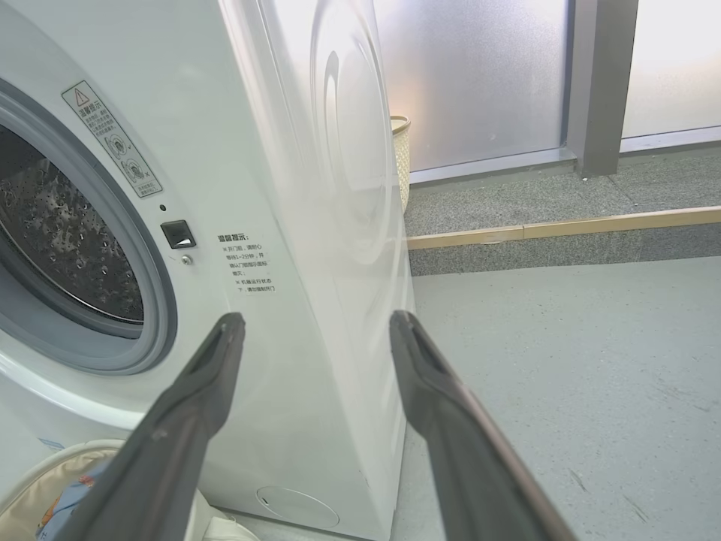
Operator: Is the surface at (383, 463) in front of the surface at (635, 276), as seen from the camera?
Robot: Yes.
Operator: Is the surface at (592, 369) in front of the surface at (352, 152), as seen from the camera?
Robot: No.
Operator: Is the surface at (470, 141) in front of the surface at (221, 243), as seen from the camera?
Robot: No.
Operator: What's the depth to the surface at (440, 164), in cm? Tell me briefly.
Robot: Close to 105.3 cm.
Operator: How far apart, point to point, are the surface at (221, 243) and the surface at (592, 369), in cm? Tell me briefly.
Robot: Approximately 61.8 cm.
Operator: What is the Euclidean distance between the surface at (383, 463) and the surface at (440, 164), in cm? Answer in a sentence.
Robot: It comes to 83.5 cm.
